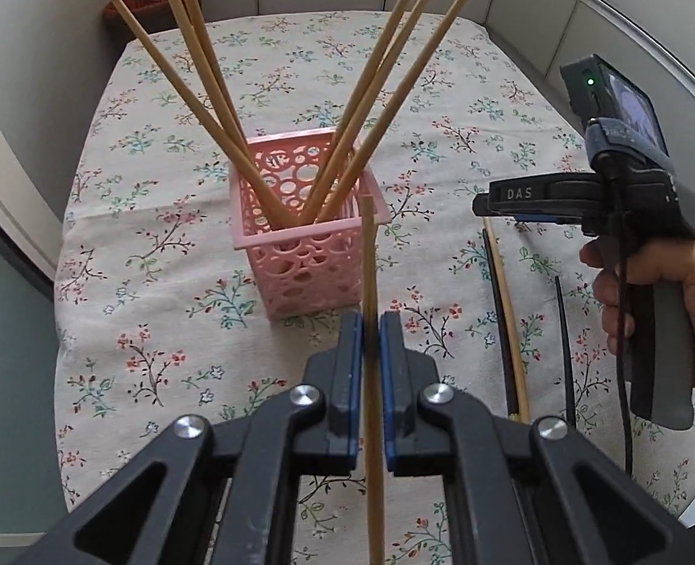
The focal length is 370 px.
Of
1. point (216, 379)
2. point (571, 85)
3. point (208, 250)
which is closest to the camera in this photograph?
point (571, 85)

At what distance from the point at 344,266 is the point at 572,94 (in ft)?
0.557

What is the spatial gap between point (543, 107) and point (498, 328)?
33.1cm

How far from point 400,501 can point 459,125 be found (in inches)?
14.15

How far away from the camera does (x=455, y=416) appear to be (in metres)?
0.074

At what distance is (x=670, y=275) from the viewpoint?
131mm

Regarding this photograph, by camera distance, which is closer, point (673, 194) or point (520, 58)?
point (673, 194)

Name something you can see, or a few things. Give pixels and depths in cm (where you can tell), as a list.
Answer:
- reddish-brown basket (154, 1)
- floral tablecloth (157, 272): 26.0 cm

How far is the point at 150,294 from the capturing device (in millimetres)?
251

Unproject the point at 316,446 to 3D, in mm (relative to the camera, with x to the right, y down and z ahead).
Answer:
(-7, 35, 73)

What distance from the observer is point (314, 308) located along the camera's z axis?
251mm

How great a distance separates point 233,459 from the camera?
0.235ft

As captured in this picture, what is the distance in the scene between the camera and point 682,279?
5.03 inches

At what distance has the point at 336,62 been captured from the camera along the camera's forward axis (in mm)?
401

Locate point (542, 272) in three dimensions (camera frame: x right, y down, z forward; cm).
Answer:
(16.4, -0.5, 28.2)

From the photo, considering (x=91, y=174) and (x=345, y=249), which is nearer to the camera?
(x=345, y=249)

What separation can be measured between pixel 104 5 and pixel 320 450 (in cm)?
101.2

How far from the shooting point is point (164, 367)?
0.227 m
